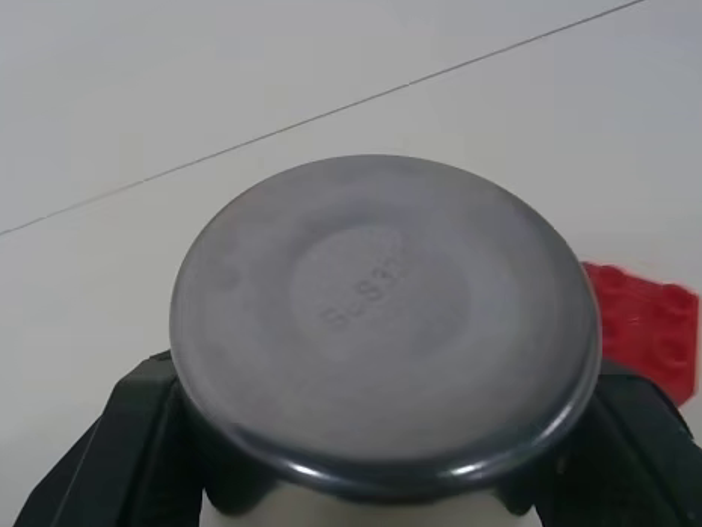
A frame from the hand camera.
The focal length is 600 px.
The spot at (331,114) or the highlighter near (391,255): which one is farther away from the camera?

I don't see the highlighter anywhere in the frame.

